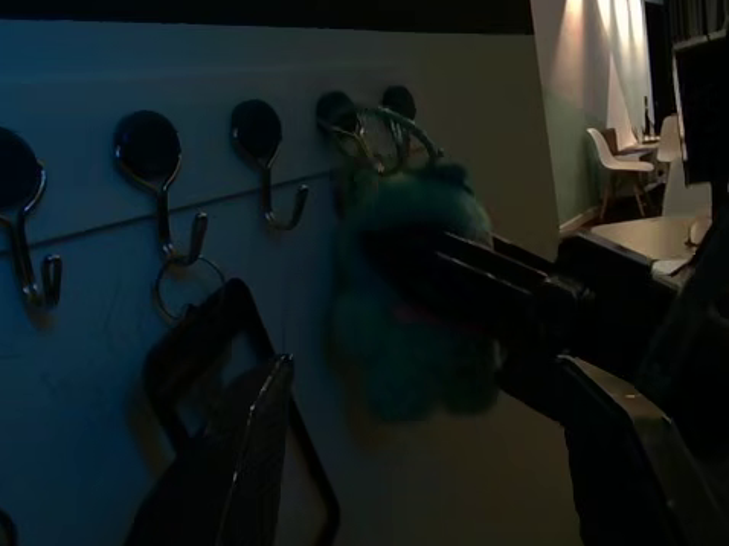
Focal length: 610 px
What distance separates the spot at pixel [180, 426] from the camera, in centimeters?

About 15.7 centimeters

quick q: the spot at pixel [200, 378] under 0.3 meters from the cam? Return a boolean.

True

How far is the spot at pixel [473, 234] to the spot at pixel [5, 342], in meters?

About 0.154 meters

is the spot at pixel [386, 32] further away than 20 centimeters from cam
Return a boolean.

True

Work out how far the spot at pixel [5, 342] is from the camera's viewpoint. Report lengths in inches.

About 5.7 inches

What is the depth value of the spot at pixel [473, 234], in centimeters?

About 22.8 centimeters

